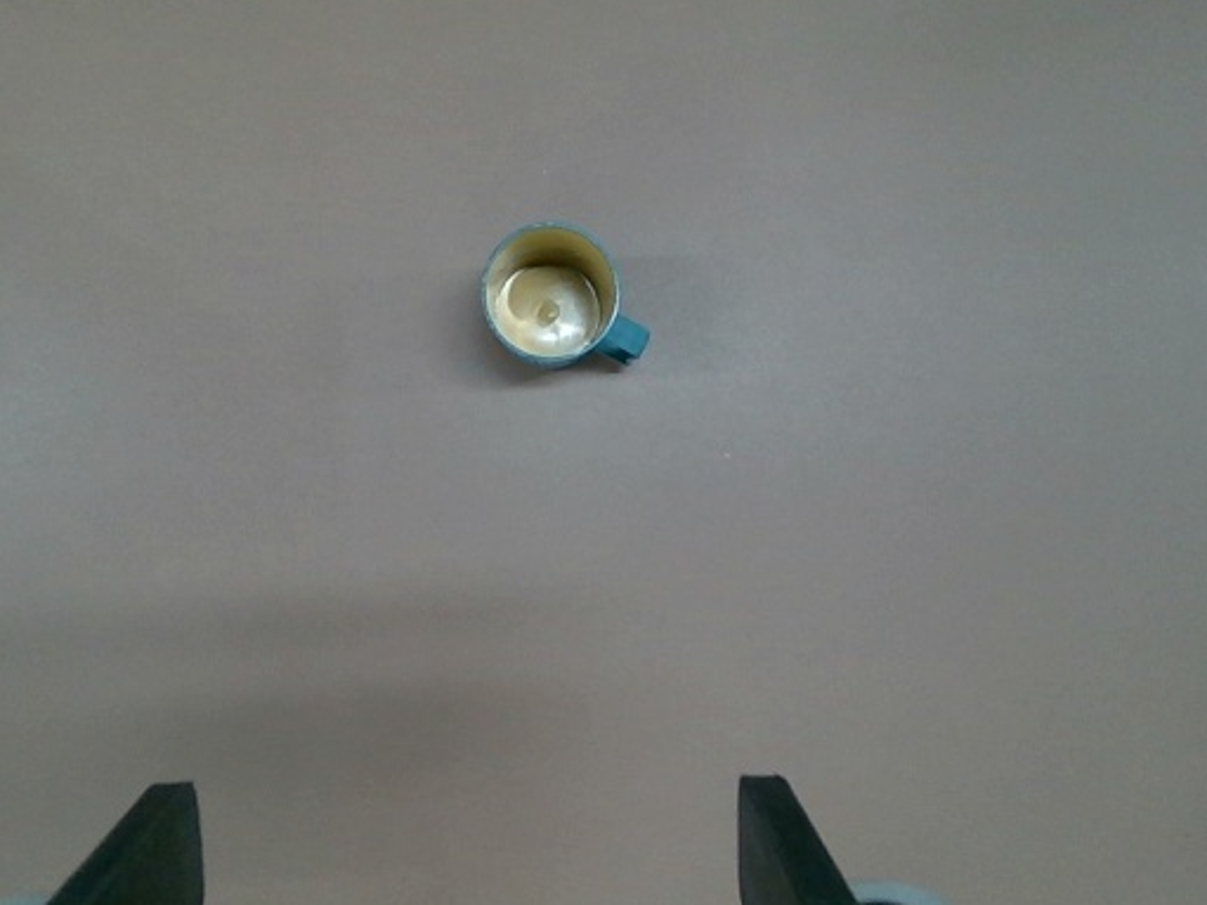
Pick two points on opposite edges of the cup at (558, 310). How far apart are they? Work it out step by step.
Real span ~ 9.4 cm
Opposite edges: (517, 233), (583, 356)
Apparent span = sqrt((583 - 517)**2 + (356 - 233)**2) = 140 px
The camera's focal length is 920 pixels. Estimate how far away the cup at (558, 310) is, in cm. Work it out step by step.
Distance from the camera = focal length * real span / apparent span = 920 * 9.4 / 140 = 61.8 cm
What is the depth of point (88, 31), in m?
0.65
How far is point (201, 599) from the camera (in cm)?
64.5
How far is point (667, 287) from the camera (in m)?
0.64
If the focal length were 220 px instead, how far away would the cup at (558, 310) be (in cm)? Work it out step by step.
Distance from the camera = focal length * real span / apparent span = 220 * 9.4 / 140 = 14.8 cm
